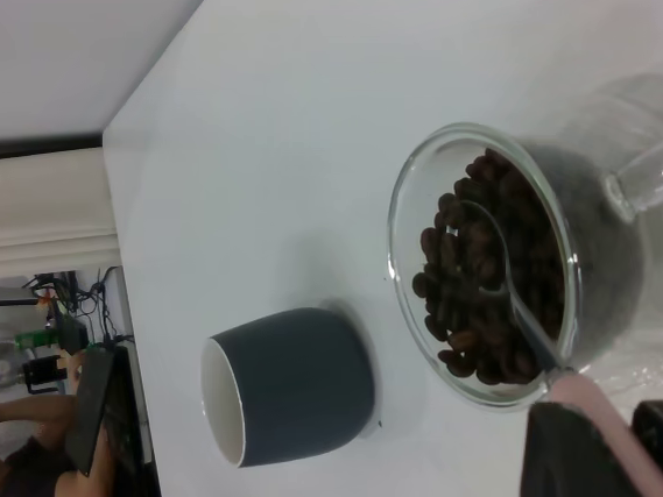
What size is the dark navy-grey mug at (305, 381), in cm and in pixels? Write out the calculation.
Physical size ≈ 11.0 cm
Endpoints: (206, 410), (369, 363)
Apparent size = √((369 − 206)² + (410 − 363)²) = 170 px
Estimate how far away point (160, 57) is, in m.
0.715
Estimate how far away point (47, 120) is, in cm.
90.7
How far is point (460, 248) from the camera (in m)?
0.233
